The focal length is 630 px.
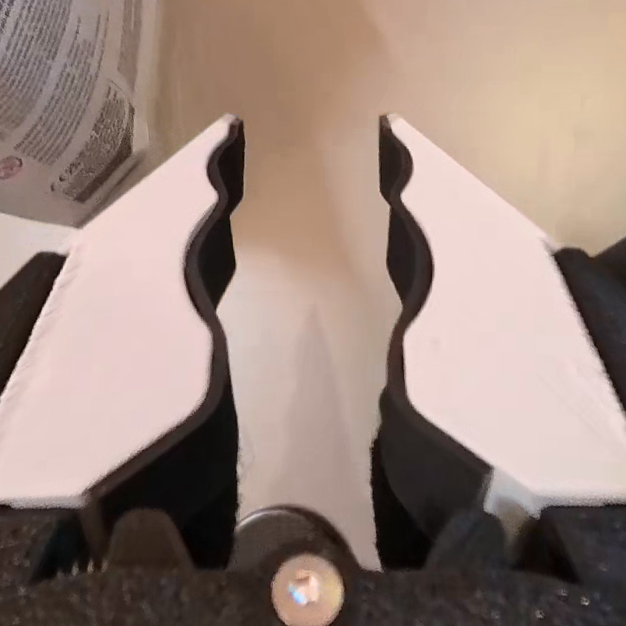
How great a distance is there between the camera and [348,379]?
29.1 centimetres

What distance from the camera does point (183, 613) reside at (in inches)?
2.20

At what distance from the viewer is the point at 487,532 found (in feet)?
0.208

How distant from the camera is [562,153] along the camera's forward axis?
10.91 inches

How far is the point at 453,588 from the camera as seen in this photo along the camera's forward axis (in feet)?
0.186

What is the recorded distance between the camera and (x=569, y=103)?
0.276 m

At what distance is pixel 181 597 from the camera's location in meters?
0.057
